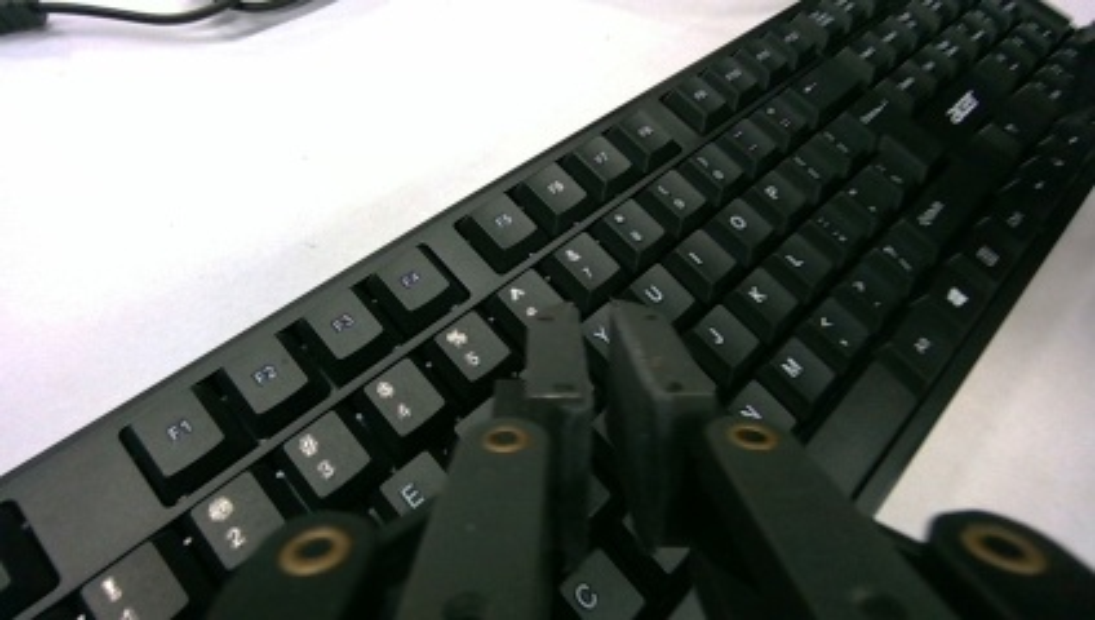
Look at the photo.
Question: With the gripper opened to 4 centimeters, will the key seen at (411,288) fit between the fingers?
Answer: yes

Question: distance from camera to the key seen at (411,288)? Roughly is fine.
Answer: 13 centimeters

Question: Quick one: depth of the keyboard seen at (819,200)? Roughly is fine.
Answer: 18 centimeters

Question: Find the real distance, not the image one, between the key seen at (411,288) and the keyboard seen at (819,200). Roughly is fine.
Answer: 13 centimeters

